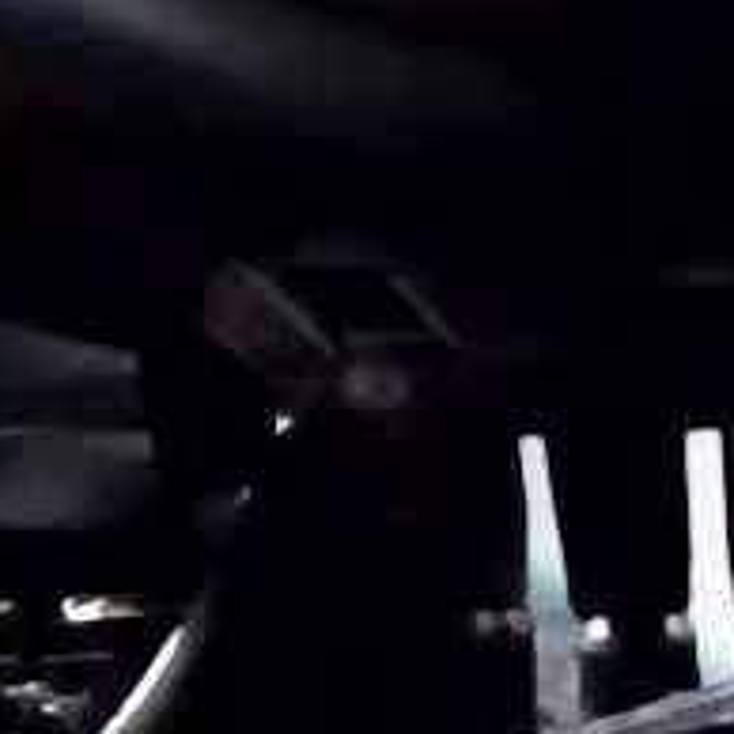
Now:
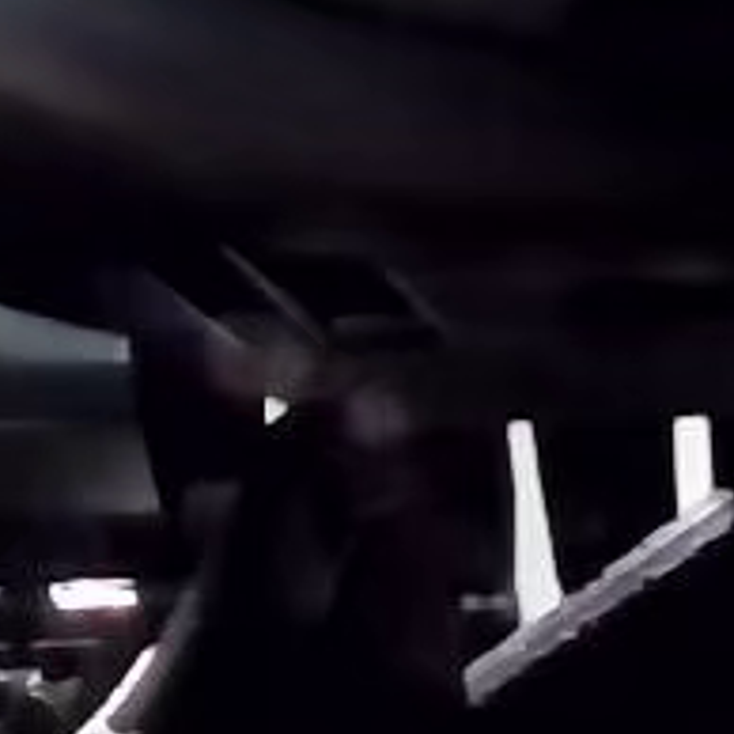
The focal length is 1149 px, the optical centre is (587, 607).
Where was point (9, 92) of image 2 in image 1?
on the gripper
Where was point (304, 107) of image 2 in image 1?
on the gripper
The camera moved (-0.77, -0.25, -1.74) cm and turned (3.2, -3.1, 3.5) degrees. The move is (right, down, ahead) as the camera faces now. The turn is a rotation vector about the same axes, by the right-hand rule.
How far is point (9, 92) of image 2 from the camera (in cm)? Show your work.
Same point in image 1: it moves with the camera, so can't triangulate
Depth ≈ 5.8 cm
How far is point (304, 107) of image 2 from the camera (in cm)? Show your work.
Same point in image 1: it moves with the camera, so can't triangulate
Depth ≈ 5.7 cm
